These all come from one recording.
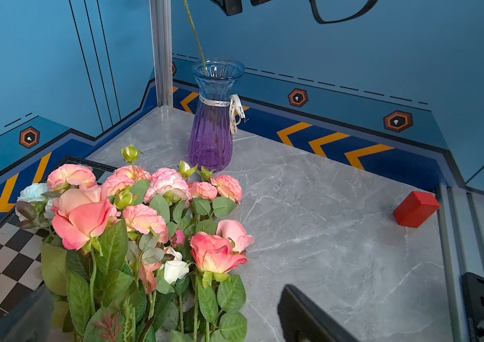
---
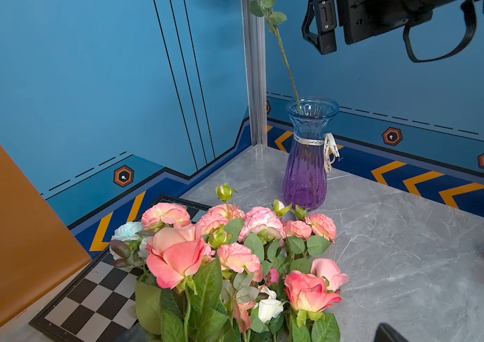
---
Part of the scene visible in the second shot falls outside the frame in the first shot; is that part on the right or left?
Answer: Left.
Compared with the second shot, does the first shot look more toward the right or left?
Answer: Right.
